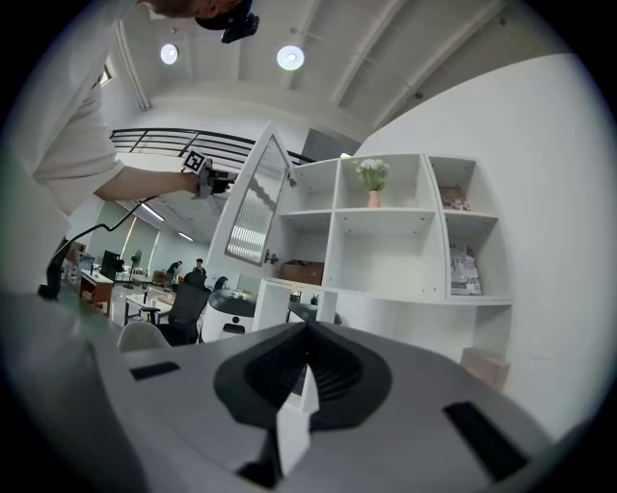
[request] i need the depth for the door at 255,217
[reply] That's 515 mm.
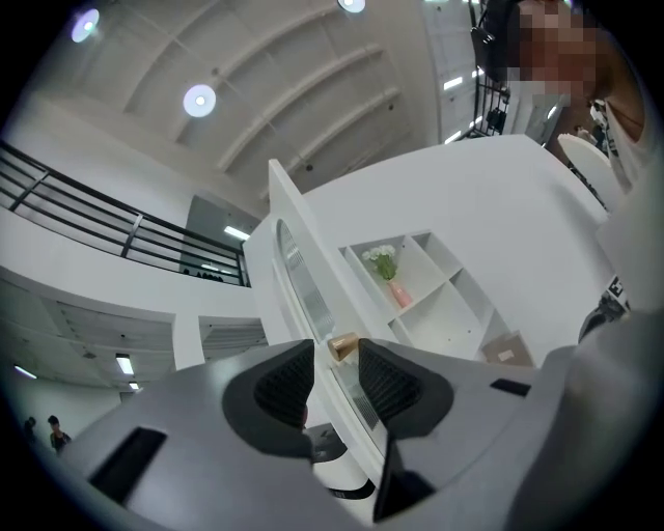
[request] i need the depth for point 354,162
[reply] That's 4625 mm.
